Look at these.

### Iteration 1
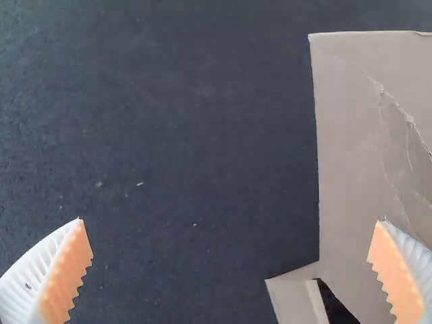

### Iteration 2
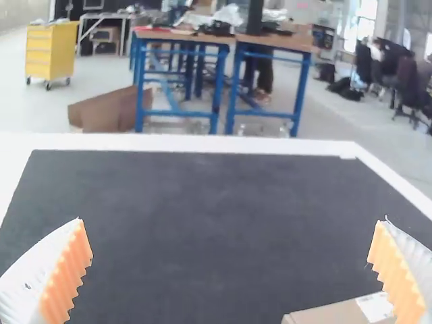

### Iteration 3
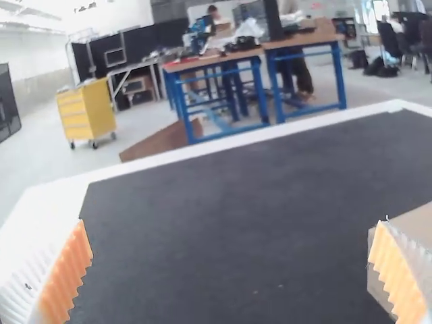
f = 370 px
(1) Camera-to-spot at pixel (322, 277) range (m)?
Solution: 0.434
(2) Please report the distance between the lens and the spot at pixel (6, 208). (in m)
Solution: 2.392
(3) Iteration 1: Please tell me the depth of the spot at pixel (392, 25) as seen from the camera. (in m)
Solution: 0.385
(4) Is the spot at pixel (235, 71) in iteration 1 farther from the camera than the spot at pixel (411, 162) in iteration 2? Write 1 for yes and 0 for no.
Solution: 0
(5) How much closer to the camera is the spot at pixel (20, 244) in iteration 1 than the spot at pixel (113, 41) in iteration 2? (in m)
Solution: 4.366
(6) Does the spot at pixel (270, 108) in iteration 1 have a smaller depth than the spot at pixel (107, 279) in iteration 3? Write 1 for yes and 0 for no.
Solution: 1
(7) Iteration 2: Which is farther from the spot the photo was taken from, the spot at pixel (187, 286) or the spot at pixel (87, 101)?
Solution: spot at pixel (87, 101)
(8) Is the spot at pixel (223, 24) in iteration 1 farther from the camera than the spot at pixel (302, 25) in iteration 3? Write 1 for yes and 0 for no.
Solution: 0
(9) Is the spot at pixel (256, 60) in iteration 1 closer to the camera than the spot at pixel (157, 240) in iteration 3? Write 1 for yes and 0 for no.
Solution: 1
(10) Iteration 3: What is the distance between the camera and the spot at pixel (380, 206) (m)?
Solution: 0.560
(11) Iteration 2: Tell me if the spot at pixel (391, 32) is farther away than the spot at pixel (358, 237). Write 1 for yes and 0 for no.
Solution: 1
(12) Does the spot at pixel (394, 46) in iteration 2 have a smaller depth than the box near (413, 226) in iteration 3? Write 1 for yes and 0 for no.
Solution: 0
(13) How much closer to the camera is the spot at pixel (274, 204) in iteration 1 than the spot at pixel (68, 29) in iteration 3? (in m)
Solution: 5.368
